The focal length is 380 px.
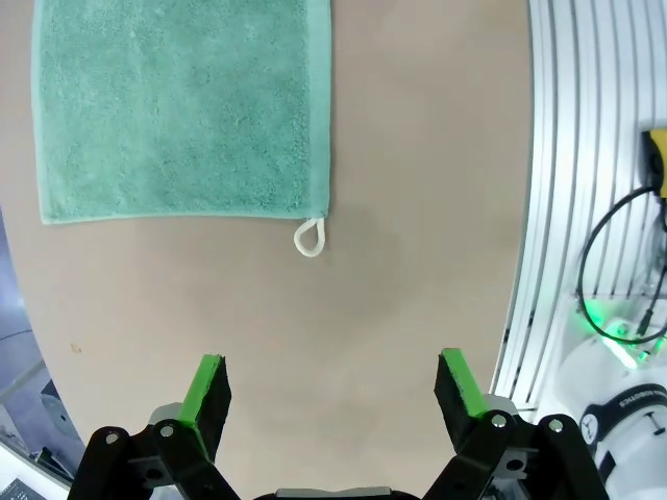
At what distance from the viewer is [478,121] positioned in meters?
0.248

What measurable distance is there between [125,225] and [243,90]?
0.570 ft

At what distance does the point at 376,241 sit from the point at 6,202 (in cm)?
45.9

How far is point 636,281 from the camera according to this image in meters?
0.390

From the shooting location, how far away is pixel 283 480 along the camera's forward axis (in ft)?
1.367

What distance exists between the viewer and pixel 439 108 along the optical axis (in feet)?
0.821

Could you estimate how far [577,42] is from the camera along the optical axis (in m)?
0.312

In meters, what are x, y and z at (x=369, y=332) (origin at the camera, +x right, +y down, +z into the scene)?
(0.032, 0.066, 0.321)

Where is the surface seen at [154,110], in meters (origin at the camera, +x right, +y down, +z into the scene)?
(-0.152, -0.125, 0.283)

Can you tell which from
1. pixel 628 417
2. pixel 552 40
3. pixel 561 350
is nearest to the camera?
pixel 628 417

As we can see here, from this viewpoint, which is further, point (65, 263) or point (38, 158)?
point (65, 263)

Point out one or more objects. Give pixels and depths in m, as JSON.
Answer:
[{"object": "green towel", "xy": [177, 104], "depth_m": 0.278}]

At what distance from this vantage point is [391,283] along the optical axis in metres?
0.302

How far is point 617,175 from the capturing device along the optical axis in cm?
35.6

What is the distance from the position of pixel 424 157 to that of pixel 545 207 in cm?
21.7

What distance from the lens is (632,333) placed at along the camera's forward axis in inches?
14.88

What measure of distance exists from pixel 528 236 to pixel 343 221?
0.812 ft

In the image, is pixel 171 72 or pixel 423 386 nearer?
pixel 171 72
